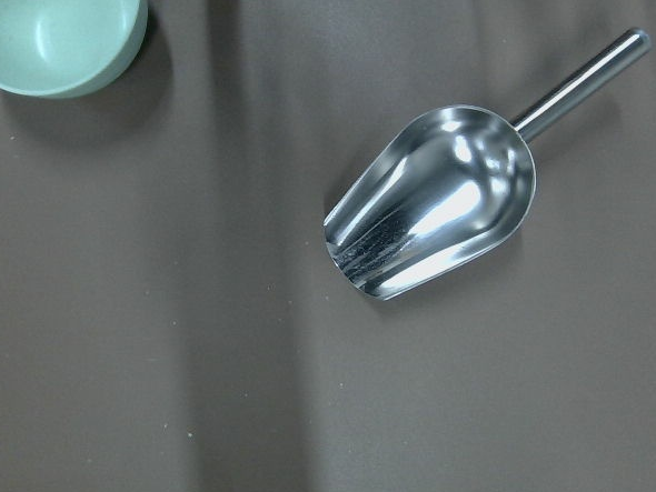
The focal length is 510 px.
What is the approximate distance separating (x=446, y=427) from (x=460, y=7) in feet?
0.989

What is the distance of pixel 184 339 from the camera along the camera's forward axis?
37.8 cm

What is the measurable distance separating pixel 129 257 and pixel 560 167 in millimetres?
319

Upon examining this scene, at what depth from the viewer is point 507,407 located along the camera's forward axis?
14.25 inches

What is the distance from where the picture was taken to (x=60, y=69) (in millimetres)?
374

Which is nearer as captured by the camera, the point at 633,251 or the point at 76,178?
the point at 633,251

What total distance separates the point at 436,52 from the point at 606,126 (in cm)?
13.0

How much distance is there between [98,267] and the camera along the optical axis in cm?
38.3

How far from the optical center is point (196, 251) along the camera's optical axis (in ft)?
1.241

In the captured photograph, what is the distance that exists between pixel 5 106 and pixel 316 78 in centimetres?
23.9

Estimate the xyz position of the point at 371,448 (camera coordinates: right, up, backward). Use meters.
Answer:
(0.031, -0.145, -0.368)

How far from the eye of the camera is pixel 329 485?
36.9 cm

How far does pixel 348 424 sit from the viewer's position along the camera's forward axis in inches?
14.53

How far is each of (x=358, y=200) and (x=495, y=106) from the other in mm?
122

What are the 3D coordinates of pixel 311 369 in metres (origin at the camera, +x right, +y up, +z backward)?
(-0.012, -0.089, -0.371)

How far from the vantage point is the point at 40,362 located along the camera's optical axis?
1.262ft

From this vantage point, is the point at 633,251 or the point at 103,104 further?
the point at 103,104

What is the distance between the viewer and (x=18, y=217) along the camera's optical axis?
1.271 ft

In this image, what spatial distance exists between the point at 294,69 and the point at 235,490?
311 millimetres

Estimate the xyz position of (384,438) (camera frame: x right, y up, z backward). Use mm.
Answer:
(40, -138, -367)
